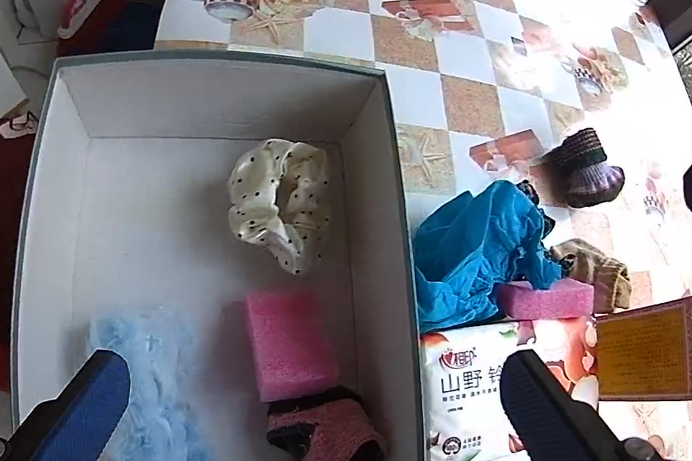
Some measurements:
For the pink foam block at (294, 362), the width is 4.5 centimetres.
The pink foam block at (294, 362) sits 25.4 centimetres from the camera.
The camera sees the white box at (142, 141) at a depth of 31.3 centimetres.
